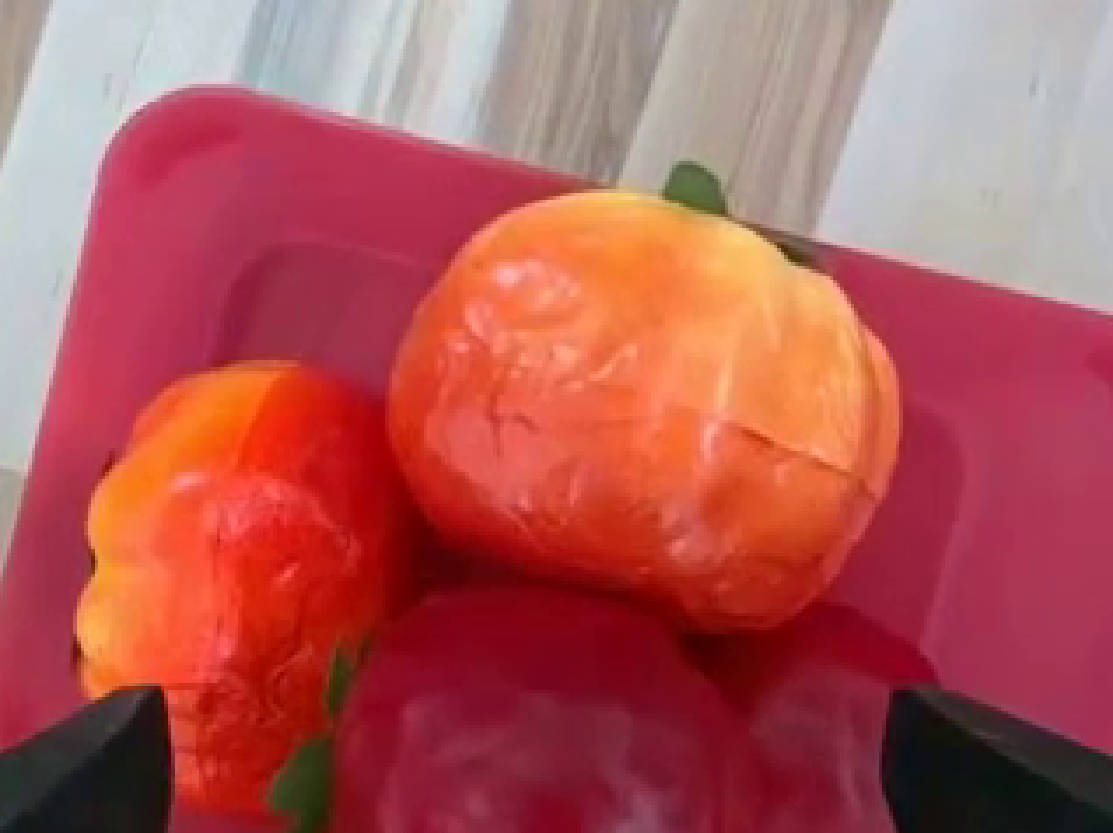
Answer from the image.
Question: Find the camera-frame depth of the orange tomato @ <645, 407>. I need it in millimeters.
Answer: Approximately 155mm.

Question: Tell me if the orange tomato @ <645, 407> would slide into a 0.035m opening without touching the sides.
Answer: No

